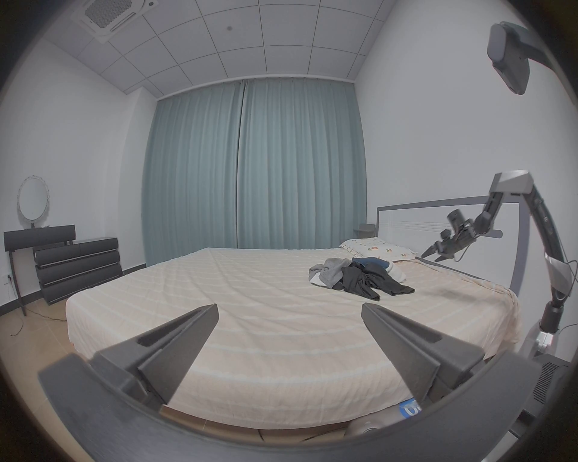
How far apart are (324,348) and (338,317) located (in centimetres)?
15.2

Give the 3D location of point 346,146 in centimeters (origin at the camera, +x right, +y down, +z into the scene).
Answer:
(79.1, -114.7, 188.1)

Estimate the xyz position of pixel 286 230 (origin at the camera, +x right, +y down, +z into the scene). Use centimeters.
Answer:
(-2.1, -0.6, 194.0)

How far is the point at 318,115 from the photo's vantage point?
6.012ft

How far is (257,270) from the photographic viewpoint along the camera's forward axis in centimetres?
93.6

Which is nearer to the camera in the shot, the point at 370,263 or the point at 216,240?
the point at 370,263

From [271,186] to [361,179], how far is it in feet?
3.914

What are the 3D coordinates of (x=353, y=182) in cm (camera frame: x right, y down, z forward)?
(87.8, -63.9, 193.6)

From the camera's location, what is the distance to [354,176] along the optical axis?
6.315 feet

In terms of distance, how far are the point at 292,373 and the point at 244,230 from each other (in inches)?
70.05

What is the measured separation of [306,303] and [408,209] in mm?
1189

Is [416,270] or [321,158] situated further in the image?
[321,158]

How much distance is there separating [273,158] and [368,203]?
53.49 inches

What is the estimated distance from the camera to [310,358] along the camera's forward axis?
0.303 metres

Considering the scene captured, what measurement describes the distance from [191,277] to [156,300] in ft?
0.944

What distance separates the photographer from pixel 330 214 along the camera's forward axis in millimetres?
1945

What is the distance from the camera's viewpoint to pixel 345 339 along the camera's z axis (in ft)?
1.176

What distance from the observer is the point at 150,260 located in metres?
1.926

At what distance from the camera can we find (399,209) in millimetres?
1245

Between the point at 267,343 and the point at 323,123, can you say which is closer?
the point at 267,343

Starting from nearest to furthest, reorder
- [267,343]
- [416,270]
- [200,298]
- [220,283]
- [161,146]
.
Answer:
[267,343] → [200,298] → [220,283] → [416,270] → [161,146]

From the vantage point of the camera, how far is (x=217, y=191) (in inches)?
74.01

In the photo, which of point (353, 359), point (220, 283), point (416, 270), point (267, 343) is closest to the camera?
point (353, 359)
